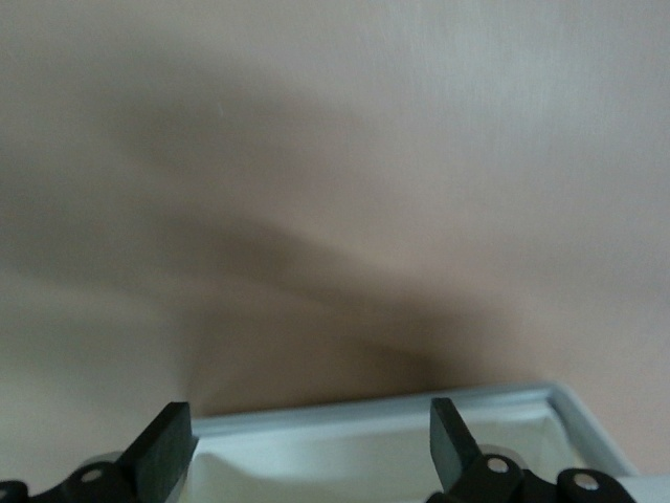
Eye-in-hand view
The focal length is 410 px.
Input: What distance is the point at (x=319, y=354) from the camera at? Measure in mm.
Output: The point at (x=319, y=354) sits about 280 mm away.
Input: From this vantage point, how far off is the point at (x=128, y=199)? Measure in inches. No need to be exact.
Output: Somewhere near 9 in.
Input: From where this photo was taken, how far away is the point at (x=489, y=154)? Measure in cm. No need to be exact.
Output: Roughly 22 cm.
